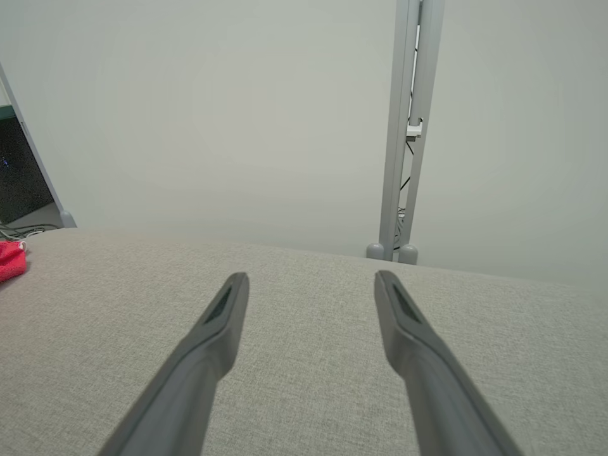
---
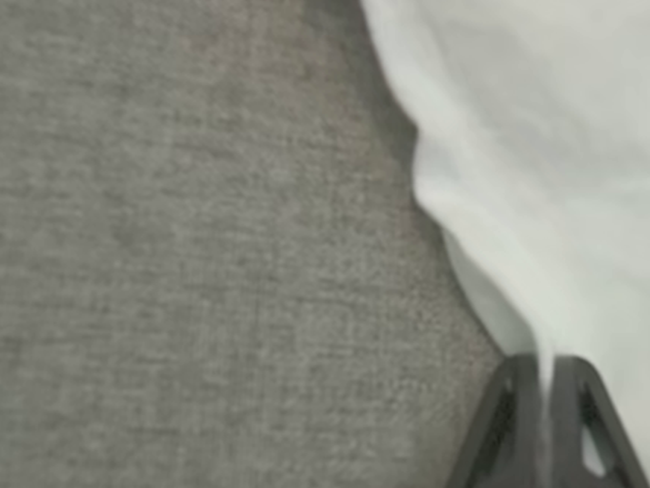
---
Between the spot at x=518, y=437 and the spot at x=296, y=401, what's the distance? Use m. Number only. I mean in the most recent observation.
0.029
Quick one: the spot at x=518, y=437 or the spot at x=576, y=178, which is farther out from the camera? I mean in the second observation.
spot at x=576, y=178
